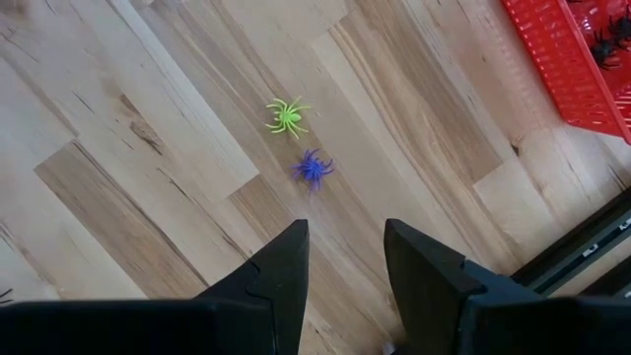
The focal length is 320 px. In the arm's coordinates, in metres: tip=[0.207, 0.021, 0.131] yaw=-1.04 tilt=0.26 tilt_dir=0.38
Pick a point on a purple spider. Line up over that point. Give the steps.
Purple spider: at (312, 167)
Going straight down, the gripper lands at: (327, 181)
Offset right in the image ~ -0.013 m
Offset up in the image ~ 0.012 m
Image right, in the arm's axes = (cos(yaw), sin(yaw)) = (cos(-1.04), sin(-1.04)) = (0.506, -0.862)
Image up, in the arm's axes = (-sin(yaw), cos(yaw)) = (0.862, 0.506)
Move = offset right * image right + offset up * image up = -0.013 * (0.506, -0.862) + 0.012 * (0.862, 0.506) = (0.004, 0.017) m
Target = tip + move = (0.207, 0.021) + (0.004, 0.017) = (0.211, 0.038) m
Length of the move = sqrt(0.004**2 + 0.017**2) = 0.017 m
Lined up already (within 0.02 m)? 0.017 < 0.02, so yes
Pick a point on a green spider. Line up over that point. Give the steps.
Green spider: at (288, 117)
Going straight down, the gripper lands at: (327, 181)
Offset right in the image ~ -0.031 m
Offset up in the image ~ 0.050 m
Image right, in the arm's axes = (cos(yaw), sin(yaw)) = (cos(-1.04), sin(-1.04)) = (0.506, -0.862)
Image up, in the arm's axes = (-sin(yaw), cos(yaw)) = (0.862, 0.506)
Move = offset right * image right + offset up * image up = -0.031 * (0.506, -0.862) + 0.050 * (0.862, 0.506) = (0.027, 0.052) m
Target = tip + move = (0.207, 0.021) + (0.027, 0.052) = (0.234, 0.073) m
Length of the move = sqrt(0.027**2 + 0.052**2) = 0.059 m
Lined up already (within 0.02 m)? 0.059 >= 0.02, so no
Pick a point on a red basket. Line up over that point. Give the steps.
Red basket: at (557, 24)
Going straight down, the gripper lands at: (327, 181)
Offset right in the image ~ 0.151 m
Offset up in the image ~ 0.110 m
Image right, in the arm's axes = (cos(yaw), sin(yaw)) = (cos(-1.04), sin(-1.04)) = (0.506, -0.862)
Image up, in the arm's axes = (-sin(yaw), cos(yaw)) = (0.862, 0.506)
Move = offset right * image right + offset up * image up = 0.151 * (0.506, -0.862) + 0.110 * (0.862, 0.506) = (0.171, -0.075) m
Target = tip + move = (0.207, 0.021) + (0.171, -0.075) = (0.378, -0.054) m
Length of the move = sqrt(0.171**2 + (-0.075)**2) = 0.187 m
Lined up already (within 0.02 m)? 0.187 >= 0.02, so no
